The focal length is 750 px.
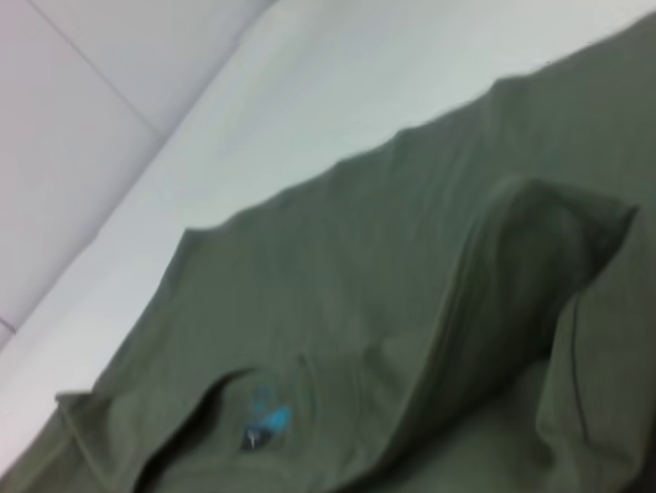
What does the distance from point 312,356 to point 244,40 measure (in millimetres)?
1003

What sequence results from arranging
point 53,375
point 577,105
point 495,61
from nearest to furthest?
point 577,105 → point 495,61 → point 53,375

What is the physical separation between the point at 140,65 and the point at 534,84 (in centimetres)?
82.8

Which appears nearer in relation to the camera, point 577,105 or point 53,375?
point 577,105

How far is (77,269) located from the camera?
3.312 ft

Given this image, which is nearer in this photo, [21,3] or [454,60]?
[454,60]

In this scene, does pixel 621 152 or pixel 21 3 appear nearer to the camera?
pixel 621 152

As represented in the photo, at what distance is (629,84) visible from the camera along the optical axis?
1.368 feet

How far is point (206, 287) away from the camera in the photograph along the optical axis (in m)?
0.635

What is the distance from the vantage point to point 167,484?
43.5 centimetres

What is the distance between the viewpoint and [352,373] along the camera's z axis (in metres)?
0.389

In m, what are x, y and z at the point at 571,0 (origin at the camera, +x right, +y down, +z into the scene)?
(0.176, -0.177, 0.548)

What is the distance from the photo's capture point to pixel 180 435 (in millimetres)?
469

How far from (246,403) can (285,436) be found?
0.059 m

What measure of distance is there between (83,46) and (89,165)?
176mm

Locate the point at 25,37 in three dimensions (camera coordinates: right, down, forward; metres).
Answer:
(-0.416, -0.287, 1.054)

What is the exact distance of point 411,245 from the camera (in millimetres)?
457

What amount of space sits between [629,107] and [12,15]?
904mm

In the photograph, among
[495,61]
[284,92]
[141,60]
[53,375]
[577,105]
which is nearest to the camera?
[577,105]

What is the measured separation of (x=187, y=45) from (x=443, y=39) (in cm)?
68.5

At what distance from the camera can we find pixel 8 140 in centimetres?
101.7

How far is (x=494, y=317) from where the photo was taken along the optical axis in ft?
0.992

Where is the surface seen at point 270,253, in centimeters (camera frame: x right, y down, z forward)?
(-4.6, 0.5, 60.0)
